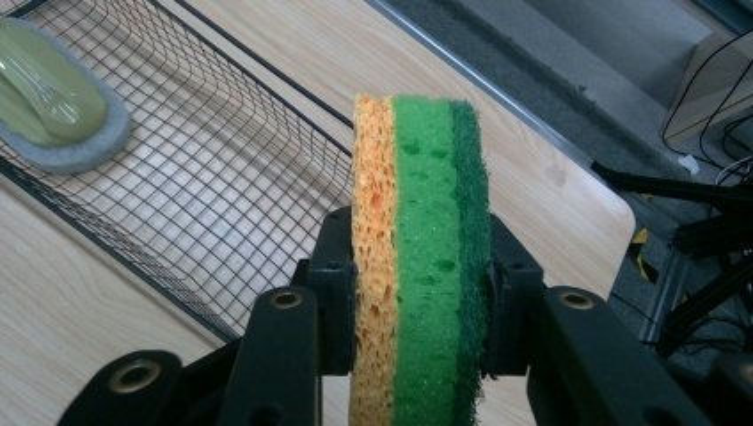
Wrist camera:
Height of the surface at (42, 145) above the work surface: 2.5 cm.
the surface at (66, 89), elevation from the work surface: 3.9 cm.
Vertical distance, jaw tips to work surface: 21.2 cm.
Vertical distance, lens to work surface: 31.6 cm.
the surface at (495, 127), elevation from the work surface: 0.0 cm.
